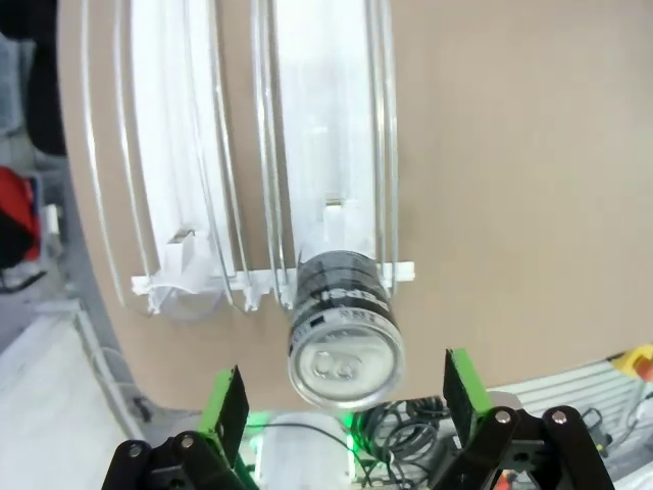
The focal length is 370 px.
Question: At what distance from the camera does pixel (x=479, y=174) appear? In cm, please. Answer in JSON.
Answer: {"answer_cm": 28.2}

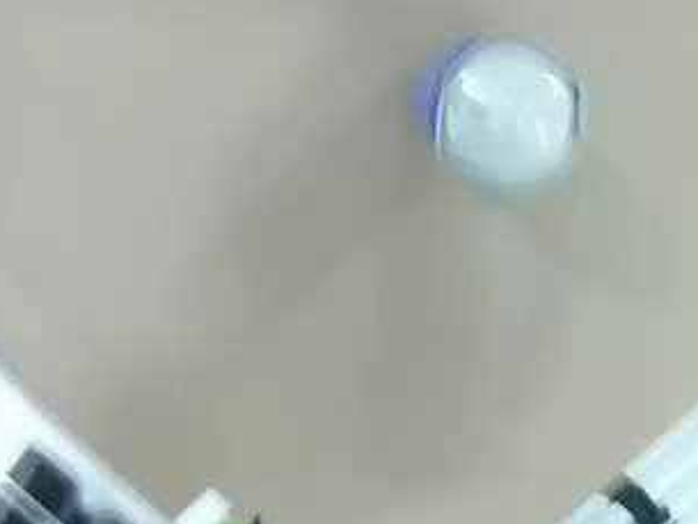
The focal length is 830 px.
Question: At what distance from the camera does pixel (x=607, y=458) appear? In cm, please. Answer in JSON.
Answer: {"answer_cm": 44.7}

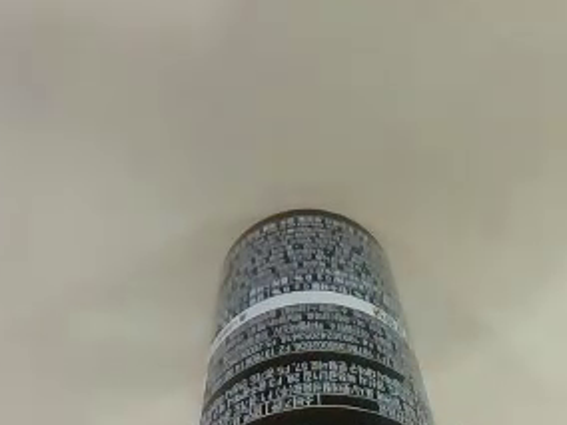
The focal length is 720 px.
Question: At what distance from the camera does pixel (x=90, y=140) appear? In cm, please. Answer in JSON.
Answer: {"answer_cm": 23.5}

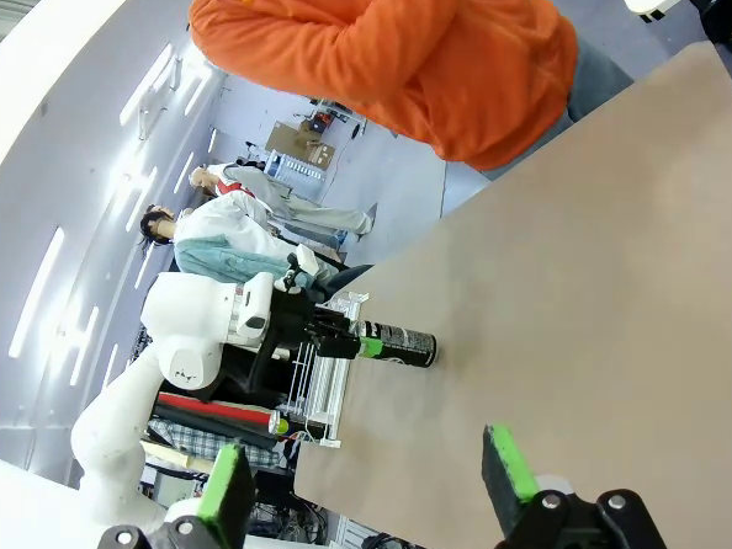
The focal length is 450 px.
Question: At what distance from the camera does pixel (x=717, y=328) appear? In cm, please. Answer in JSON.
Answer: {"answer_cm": 30.7}

